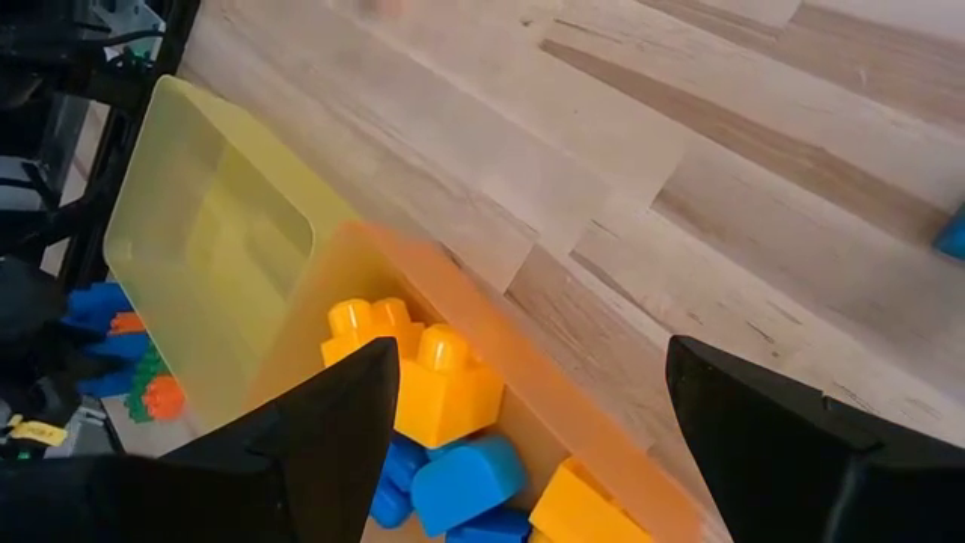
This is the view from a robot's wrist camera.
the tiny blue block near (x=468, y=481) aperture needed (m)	0.036
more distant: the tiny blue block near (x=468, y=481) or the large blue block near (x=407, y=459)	large blue block
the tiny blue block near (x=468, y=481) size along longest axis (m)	0.068
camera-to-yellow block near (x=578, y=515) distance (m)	0.236
